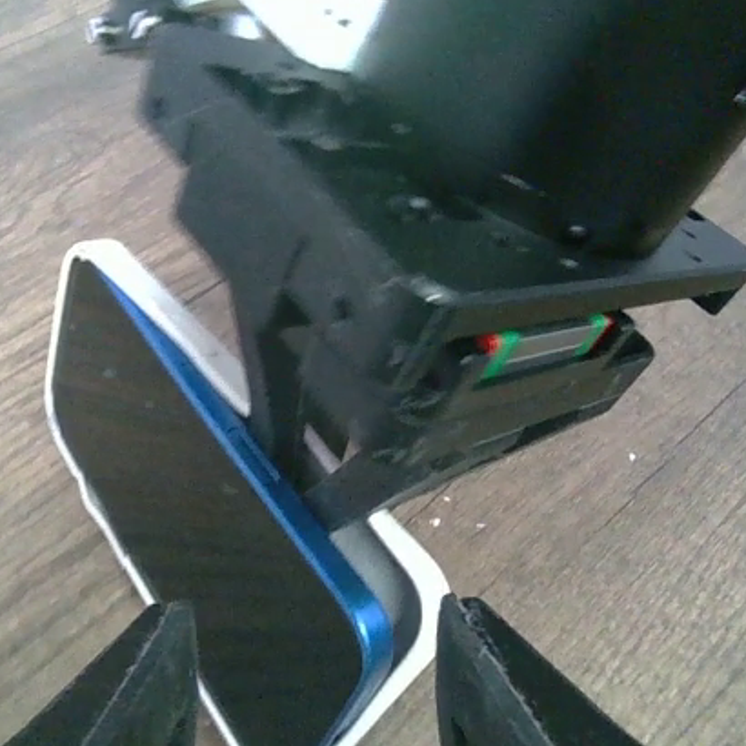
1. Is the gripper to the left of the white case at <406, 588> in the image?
yes
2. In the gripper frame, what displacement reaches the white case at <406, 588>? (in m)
0.018 right, 0.027 down, 0.042 forward
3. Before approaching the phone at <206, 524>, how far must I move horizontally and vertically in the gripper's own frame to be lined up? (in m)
0.027 left, 0.032 down
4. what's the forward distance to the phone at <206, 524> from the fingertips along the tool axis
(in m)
0.071
